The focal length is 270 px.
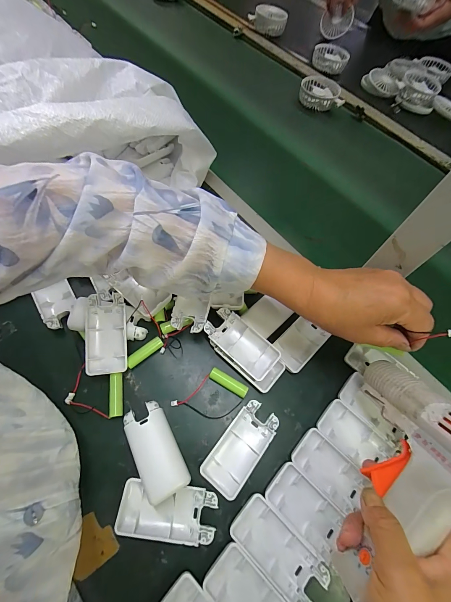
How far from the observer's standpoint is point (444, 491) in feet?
0.634

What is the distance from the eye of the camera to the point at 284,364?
0.337 meters

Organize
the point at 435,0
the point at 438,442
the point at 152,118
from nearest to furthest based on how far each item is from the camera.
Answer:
1. the point at 438,442
2. the point at 152,118
3. the point at 435,0

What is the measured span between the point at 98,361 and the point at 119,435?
8.7 cm

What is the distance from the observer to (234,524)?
0.879ft

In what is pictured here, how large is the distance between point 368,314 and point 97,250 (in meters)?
0.242

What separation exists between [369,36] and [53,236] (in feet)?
4.213

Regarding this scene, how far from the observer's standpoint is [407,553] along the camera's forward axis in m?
0.180

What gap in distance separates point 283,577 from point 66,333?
1.165ft

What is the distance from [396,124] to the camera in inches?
24.35

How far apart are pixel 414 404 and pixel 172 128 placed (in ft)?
1.345

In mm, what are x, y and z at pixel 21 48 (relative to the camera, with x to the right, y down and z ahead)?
(-277, -344, 368)

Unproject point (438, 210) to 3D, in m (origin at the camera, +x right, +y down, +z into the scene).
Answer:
(0.172, -0.073, 0.219)

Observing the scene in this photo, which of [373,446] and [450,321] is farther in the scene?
[450,321]

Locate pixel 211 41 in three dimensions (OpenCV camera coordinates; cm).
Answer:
(-3.8, -68.8, 71.8)

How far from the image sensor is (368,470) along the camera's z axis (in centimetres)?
25.5

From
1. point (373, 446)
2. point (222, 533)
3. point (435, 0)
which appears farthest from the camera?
point (435, 0)

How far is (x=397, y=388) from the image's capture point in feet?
0.878

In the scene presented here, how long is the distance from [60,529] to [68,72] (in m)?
0.471

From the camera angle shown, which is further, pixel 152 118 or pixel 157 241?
pixel 152 118

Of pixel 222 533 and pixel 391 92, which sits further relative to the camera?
pixel 391 92

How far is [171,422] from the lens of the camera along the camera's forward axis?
31.1 cm

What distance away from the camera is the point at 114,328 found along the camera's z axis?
0.335 meters
